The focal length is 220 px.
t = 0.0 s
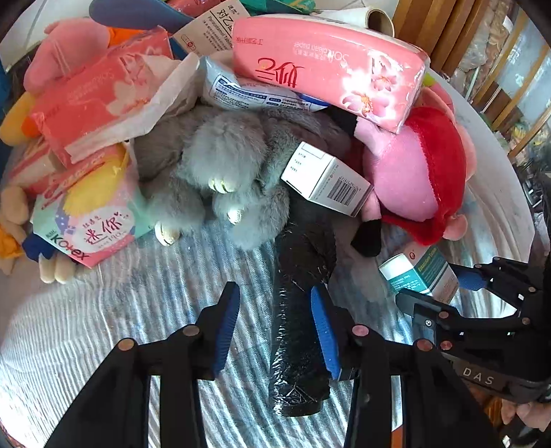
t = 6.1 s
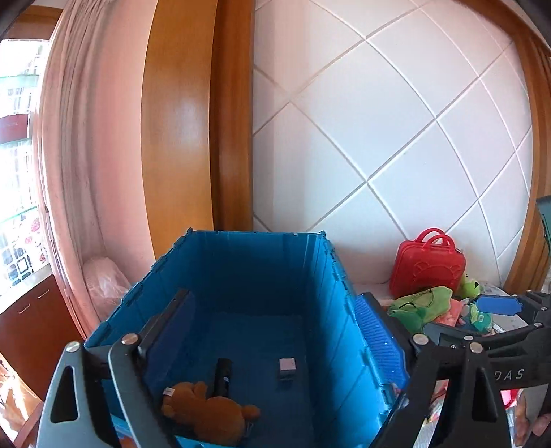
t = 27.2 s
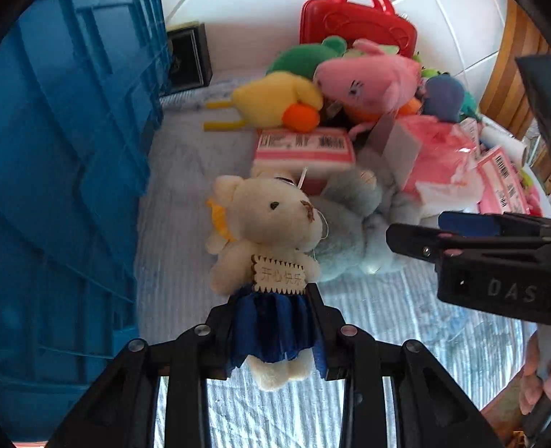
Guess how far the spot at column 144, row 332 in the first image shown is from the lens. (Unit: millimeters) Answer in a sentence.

The depth of the spot at column 144, row 332 in the first image shown is 205 millimetres.

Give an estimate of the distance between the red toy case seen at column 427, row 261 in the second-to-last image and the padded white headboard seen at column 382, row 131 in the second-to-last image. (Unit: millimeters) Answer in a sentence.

The 3D distance between the red toy case seen at column 427, row 261 in the second-to-last image and the padded white headboard seen at column 382, row 131 in the second-to-last image comes to 498 millimetres.

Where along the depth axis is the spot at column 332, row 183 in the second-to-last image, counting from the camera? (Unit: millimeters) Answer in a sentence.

Seen from the camera, the spot at column 332, row 183 in the second-to-last image lies at a depth of 799 millimetres.

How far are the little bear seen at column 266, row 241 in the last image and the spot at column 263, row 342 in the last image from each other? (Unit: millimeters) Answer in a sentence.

Measured point to point, the little bear seen at column 266, row 241 in the last image and the spot at column 263, row 342 in the last image are 48 millimetres apart.

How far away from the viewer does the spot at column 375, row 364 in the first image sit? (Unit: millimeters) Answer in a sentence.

The camera sees the spot at column 375, row 364 in the first image at a depth of 59 millimetres.

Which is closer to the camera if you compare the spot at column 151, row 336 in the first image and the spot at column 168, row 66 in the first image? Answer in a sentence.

Comparing how far the spot at column 151, row 336 in the first image and the spot at column 168, row 66 in the first image are from the camera, the nearer is the spot at column 168, row 66 in the first image.

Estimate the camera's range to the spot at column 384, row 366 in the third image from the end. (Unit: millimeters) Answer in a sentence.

The distance from the camera to the spot at column 384, row 366 in the third image from the end is 57 millimetres.

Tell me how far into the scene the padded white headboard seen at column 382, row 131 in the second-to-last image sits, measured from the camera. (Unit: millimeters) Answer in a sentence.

The range from the camera to the padded white headboard seen at column 382, row 131 in the second-to-last image is 696 millimetres.

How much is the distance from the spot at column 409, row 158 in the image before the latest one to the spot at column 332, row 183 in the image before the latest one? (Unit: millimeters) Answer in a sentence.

A string stretched from the spot at column 409, row 158 in the image before the latest one to the spot at column 332, row 183 in the image before the latest one would measure 327 millimetres.

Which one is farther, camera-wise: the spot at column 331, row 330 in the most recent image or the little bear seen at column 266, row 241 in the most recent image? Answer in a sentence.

Of the spot at column 331, row 330 in the most recent image and the little bear seen at column 266, row 241 in the most recent image, the camera is farther from the little bear seen at column 266, row 241 in the most recent image.

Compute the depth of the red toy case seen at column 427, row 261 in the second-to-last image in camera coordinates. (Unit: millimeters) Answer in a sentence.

From the lens, the red toy case seen at column 427, row 261 in the second-to-last image is about 655 millimetres away.

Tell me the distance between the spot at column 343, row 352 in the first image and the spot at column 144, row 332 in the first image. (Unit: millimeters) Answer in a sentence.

Measured in 3D, the distance from the spot at column 343, row 352 in the first image to the spot at column 144, row 332 in the first image is 238 millimetres.

